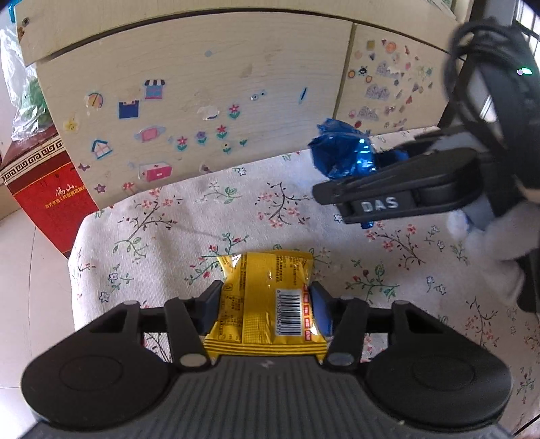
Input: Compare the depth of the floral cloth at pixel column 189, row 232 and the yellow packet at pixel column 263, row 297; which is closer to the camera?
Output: The yellow packet.
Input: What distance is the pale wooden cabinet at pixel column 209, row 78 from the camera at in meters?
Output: Approx. 0.169 metres.
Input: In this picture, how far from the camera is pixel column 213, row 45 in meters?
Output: Approx. 0.148 metres.
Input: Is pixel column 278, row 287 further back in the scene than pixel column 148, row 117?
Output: No.
